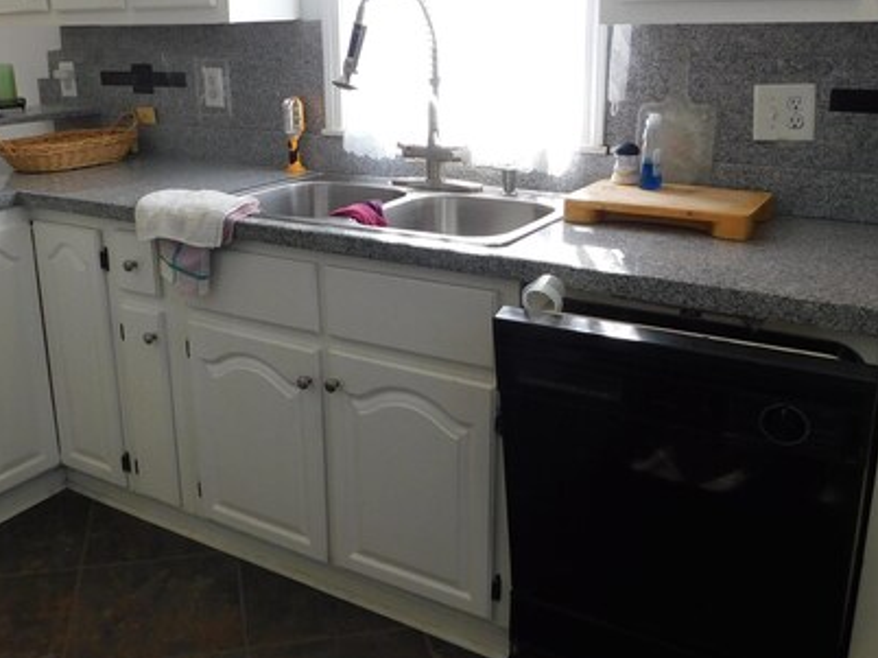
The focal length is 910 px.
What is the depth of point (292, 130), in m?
2.461
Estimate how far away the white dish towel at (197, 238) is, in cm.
199.3
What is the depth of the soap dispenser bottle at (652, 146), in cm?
186.7
